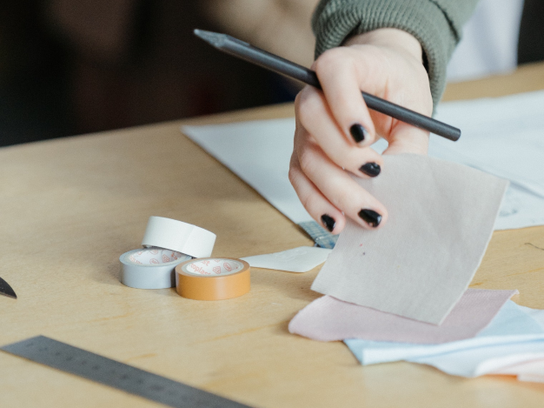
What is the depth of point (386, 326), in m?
0.92
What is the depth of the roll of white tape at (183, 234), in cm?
98.7
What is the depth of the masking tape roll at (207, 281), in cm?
95.2
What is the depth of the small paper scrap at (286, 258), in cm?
100.9
